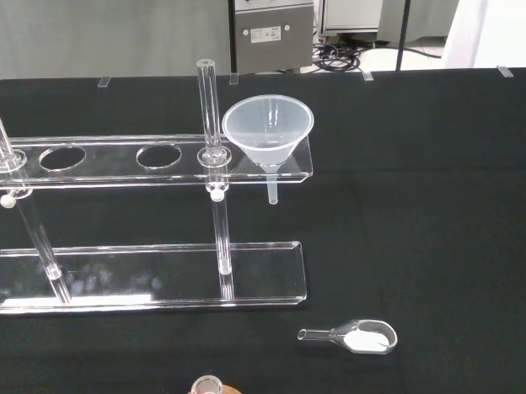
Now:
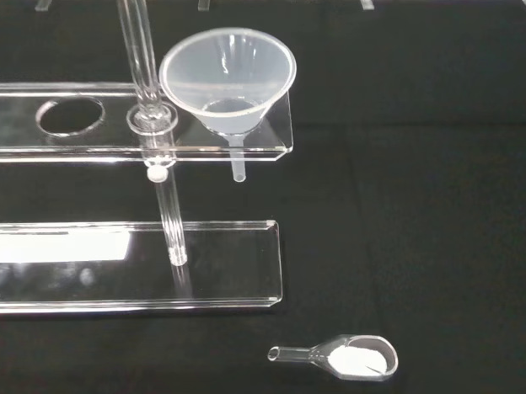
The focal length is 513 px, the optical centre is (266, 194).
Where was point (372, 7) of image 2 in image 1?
[371, 79]
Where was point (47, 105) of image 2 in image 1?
[142, 150]
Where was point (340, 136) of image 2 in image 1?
[349, 179]
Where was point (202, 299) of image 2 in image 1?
[245, 298]
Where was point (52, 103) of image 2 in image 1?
[145, 148]
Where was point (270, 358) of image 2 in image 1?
[299, 337]
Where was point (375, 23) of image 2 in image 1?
[376, 92]
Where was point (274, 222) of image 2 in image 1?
[298, 243]
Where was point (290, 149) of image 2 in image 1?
[311, 173]
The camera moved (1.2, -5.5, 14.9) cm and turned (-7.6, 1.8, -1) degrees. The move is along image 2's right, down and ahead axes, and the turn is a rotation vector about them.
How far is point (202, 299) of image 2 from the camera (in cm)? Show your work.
In image 1: (245, 298)
Lens distortion: small
Without the rotation = (245, 298) rotated by (7.6, -1.8, 1) degrees = (228, 228)
Parallax in y = 228 - 299 = -71 px
Pixels from centre = 228 - 194 = 34 px
Depth = (focal length * move down - pixels from centre * move ahead) / parallax = (513 * (-5.5) - 34 * 14.9) / (-71) = (-2821.5 - 506.6) / (-71) = -3328.1 / (-71) = 46.9 cm
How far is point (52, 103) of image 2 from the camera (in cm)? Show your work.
In image 1: (145, 148)
Lens distortion: small
Without the rotation = (145, 148) rotated by (7.6, -1.8, 1) degrees = (126, 75)
Parallax in x = 126 - 52 = 74 px
Pixels from centre = 126 - 266 = -140 px
Depth = (focal length * move right - pixels from centre * move ahead) / parallax = (513 * 1.2 - (-140) * 14.9) / 74 = (615.6 - (-2086)) / 74 = 2701.6 / 74 = 36.5 cm
